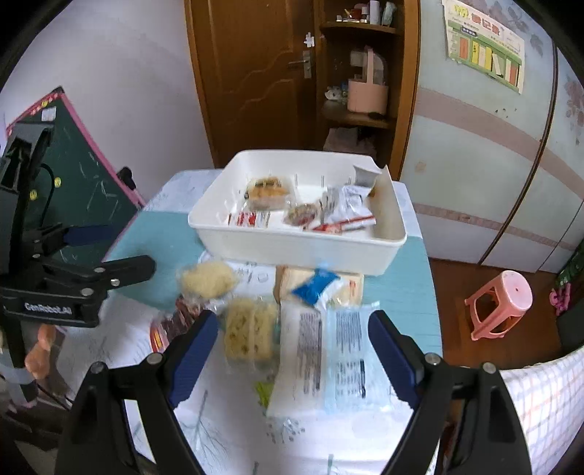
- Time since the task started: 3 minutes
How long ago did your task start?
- The task started 3 minutes ago.
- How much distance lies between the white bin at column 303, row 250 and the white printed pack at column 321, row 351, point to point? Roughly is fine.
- roughly 134 millimeters
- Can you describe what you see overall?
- I see a table in a room, with a white bin holding several packages and more packets spread out in front of it. Behind the table are a wooden door and a wooden shelf unit, and a pink stool stands on the brown floor to the right. Black gripper parts show at the bottom of the view, and another black device is at the left.
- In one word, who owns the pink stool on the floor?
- Unknown
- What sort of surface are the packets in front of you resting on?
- They are on a table covered with a patterned cloth.
